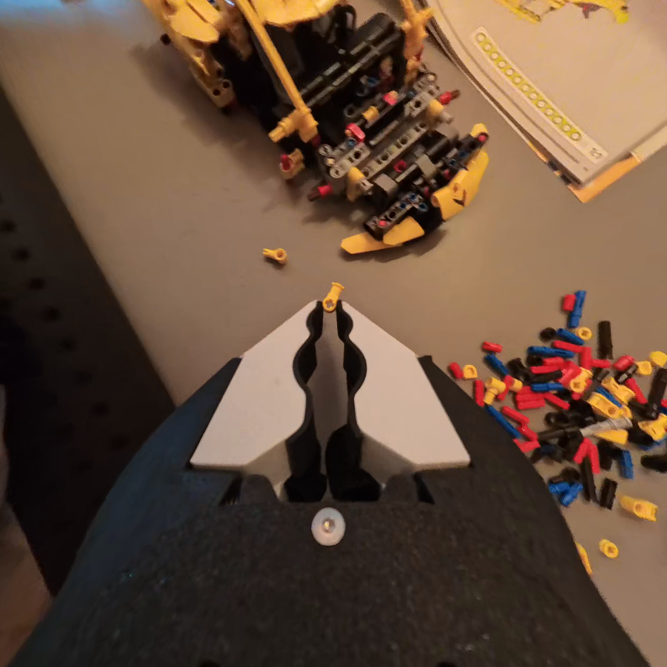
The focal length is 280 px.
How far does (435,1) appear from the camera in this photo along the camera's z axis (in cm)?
19.2

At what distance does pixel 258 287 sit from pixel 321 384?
0.076 metres

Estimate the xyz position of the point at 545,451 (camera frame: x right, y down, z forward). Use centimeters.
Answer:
(12.3, 6.9, 16.3)

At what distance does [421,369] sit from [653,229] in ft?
0.701

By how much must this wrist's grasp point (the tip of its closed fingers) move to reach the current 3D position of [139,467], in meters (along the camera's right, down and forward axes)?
(-0.043, 0.045, -0.089)

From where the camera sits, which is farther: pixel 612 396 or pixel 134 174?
pixel 134 174

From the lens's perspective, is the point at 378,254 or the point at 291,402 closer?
the point at 291,402

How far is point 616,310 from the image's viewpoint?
0.575 ft

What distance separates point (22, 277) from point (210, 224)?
113 mm

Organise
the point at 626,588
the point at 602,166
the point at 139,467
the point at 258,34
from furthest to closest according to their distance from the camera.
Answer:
1. the point at 602,166
2. the point at 626,588
3. the point at 258,34
4. the point at 139,467

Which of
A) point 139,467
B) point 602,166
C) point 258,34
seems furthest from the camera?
point 602,166

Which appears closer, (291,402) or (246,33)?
(291,402)

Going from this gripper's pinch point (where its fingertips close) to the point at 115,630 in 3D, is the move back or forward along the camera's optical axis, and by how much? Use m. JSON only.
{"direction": "back", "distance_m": 0.113}

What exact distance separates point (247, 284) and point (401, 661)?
180 mm

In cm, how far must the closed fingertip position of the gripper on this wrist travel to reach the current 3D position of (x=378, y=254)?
5.9

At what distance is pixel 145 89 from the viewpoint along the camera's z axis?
206mm

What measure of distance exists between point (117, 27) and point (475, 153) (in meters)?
0.283

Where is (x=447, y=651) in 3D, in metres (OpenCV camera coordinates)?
(0.015, 0.042, 0.037)

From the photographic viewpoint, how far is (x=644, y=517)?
15.4 cm

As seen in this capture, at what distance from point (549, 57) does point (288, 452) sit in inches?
11.94

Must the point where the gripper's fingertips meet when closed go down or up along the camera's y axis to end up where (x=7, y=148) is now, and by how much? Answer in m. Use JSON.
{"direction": "up", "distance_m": 0.106}

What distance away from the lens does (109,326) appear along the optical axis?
17.1 centimetres

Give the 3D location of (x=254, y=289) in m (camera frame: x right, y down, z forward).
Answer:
(-0.052, -0.029, 0.186)

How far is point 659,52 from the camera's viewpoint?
193 millimetres

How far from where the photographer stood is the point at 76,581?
46mm

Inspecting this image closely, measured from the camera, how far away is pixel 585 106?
19.1 cm

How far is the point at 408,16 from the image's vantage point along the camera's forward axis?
0.497ft
